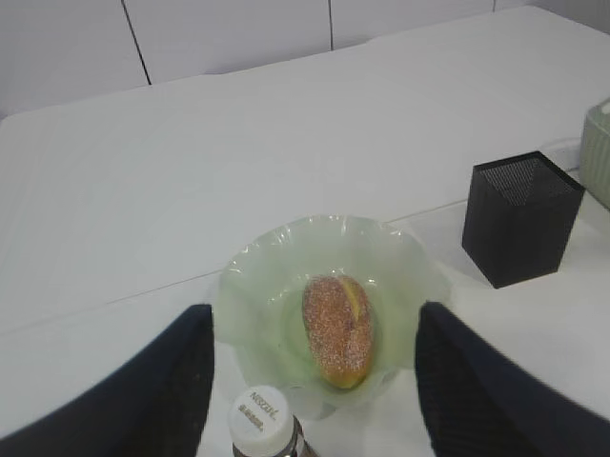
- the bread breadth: 6 centimetres
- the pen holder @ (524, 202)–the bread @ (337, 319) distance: 20 centimetres
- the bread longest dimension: 10 centimetres
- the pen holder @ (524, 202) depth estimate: 43 centimetres
